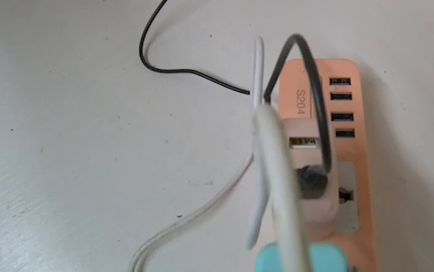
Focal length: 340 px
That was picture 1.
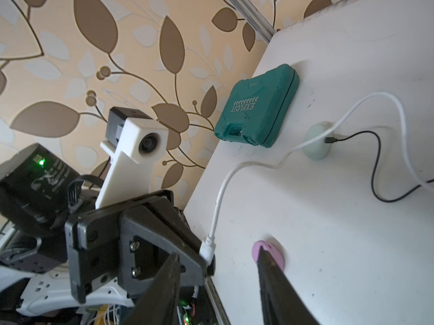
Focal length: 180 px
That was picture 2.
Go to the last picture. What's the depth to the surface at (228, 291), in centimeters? 37.8 cm
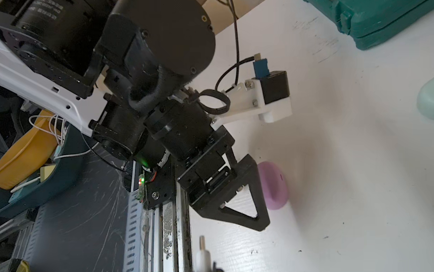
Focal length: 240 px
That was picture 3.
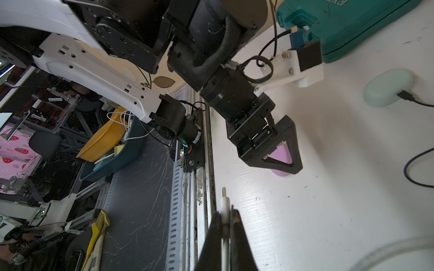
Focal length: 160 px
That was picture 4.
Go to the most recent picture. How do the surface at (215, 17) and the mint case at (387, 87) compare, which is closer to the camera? the surface at (215, 17)
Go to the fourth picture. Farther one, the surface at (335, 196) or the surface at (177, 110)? the surface at (177, 110)
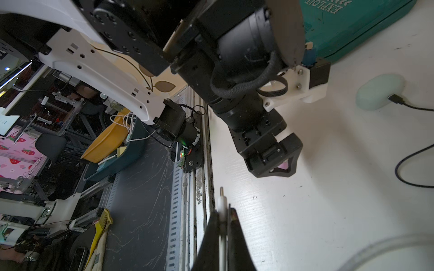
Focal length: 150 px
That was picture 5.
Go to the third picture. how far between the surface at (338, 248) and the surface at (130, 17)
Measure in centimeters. 27.8 cm
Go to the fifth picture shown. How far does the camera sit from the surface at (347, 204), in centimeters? 21.7 cm
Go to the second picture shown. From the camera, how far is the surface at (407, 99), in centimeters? 25.3 cm
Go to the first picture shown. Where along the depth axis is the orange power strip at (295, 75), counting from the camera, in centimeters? 19.6 cm
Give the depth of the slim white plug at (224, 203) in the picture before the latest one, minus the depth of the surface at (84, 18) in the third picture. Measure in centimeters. -8.5 cm
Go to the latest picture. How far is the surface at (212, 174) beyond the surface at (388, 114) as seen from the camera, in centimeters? 14.1 cm
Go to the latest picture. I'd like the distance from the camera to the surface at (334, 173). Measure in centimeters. 24.1 cm
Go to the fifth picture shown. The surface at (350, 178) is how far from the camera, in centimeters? 22.8 cm
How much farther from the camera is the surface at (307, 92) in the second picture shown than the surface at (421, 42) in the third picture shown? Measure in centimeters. 8.7 cm
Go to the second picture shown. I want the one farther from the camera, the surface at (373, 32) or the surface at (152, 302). the surface at (373, 32)
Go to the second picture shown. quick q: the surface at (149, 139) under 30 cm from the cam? yes
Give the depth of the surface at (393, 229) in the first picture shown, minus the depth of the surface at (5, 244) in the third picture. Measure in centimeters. -45.5 cm
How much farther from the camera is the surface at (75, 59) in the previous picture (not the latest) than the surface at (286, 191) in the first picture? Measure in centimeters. 19.9 cm
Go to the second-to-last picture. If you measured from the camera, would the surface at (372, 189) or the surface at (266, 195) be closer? the surface at (372, 189)
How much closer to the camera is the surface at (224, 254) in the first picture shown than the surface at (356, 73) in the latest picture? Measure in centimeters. 8.8 cm
